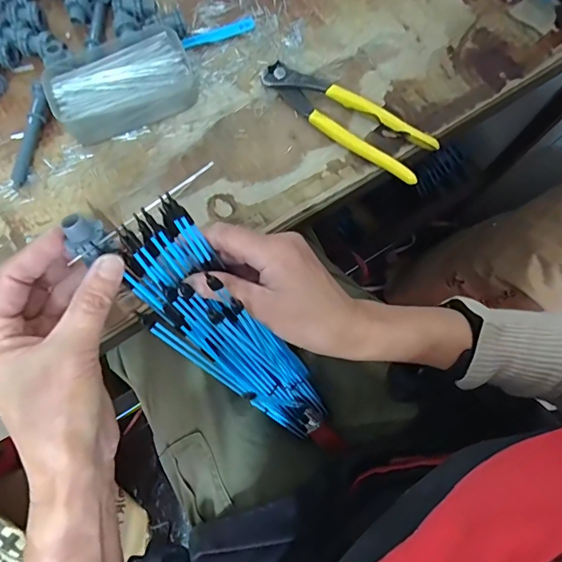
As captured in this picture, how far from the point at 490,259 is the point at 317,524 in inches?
21.03

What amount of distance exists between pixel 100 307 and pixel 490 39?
0.438 metres

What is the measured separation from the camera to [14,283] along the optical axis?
24.8cm

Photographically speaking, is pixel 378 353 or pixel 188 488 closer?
pixel 378 353

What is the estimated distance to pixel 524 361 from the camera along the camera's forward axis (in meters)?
0.357

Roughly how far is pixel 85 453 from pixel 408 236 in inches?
45.18

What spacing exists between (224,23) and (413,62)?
185mm

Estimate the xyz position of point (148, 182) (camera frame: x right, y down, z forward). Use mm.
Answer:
(-115, -85, 392)

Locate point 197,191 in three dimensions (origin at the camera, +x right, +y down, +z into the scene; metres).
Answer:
(-0.073, -0.077, 0.393)

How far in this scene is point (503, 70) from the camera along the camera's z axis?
43.5 centimetres

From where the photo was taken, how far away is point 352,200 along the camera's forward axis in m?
1.209

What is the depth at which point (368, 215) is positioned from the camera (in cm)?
123.5

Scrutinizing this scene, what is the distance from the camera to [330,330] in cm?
31.2

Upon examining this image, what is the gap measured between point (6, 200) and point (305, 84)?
0.913 feet

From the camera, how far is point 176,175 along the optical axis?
39.5 centimetres

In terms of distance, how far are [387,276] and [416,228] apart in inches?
6.39

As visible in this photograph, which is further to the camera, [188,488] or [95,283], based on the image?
[188,488]

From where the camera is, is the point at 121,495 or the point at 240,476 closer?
the point at 240,476

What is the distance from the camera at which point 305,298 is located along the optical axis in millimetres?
301

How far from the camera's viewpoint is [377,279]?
3.959 feet

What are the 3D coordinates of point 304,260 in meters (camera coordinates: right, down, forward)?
(0.016, -0.013, 0.300)

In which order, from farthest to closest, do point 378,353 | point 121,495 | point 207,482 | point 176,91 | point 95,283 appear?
point 121,495 > point 207,482 > point 176,91 > point 378,353 > point 95,283

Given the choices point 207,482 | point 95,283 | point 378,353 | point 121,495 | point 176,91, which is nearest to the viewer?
point 95,283
